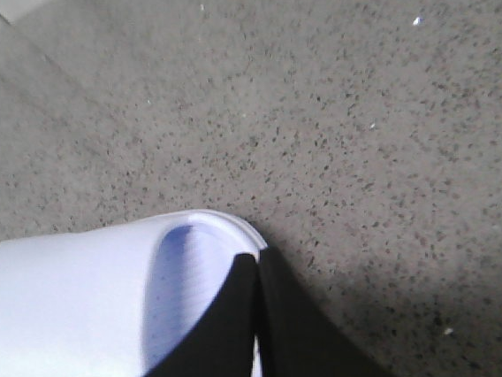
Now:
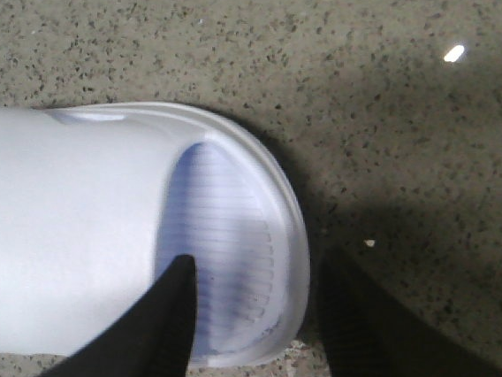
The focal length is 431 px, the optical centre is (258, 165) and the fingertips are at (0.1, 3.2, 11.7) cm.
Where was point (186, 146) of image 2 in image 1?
[172, 227]
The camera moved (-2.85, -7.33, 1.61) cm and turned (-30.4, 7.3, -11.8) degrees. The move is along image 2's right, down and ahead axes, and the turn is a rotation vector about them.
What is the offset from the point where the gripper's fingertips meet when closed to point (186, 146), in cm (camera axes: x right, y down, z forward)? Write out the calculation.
In image 1: (172, 227)
Lens distortion: small
Without the rotation = (172, 227) rotated by (30.4, -7.3, 11.8) degrees = (116, -41)
Disparity in y = -41 - 146 = -187 px
Pixels from centre = -41 - 165 = -206 px
Depth = (focal length * move down - pixels from centre * move ahead) / disparity = (431 * (-7.33) - (-206) * 1.61) / (-187) = (-3159.23 - (-331.66)) / (-187) = -2827.57 / (-187) = 15.1 cm
Right of the camera = (x - centre x) * depth / focal length = (186 - 258) * 15.1 / 431 = -2.5 cm
Down from the camera = (y - centre y) * depth / focal length = (146 - 165) * 15.1 / 431 = -0.7 cm
From the fingertips = (right, down, depth) - fingertips = (-2.5, -0.7, 15.1) - (0.1, 3.2, 11.7) = (-2.6, -3.9, 3.4) cm
If I closed now, would that point be between the fingertips? no
